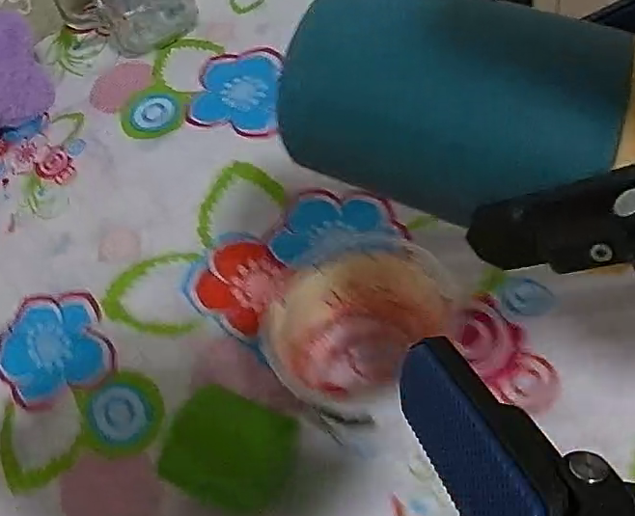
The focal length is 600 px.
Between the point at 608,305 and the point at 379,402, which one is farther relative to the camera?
the point at 608,305

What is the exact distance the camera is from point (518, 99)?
133mm

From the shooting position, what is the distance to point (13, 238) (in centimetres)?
36.5

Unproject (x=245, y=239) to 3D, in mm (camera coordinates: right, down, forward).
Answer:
(-42, -11, 342)

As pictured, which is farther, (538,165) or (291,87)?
(291,87)

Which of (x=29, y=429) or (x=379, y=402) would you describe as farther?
(x=29, y=429)

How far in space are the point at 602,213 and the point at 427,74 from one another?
0.054 m

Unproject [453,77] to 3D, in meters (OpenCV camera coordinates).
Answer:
(0.034, -0.042, 0.137)

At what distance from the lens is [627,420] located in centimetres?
25.8

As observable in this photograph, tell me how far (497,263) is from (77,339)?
25.6cm

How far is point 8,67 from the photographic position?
1.249ft

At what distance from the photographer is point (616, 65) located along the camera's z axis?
13.2 cm

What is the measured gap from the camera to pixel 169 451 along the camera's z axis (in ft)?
0.924

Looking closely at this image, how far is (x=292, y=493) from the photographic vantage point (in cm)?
26.6

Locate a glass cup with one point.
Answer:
[357, 329]

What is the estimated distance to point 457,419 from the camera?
10.1 cm

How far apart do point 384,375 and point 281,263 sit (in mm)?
124

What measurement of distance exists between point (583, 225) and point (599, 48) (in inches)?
1.92

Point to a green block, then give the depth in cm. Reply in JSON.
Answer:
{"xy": [226, 444], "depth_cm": 28.1}
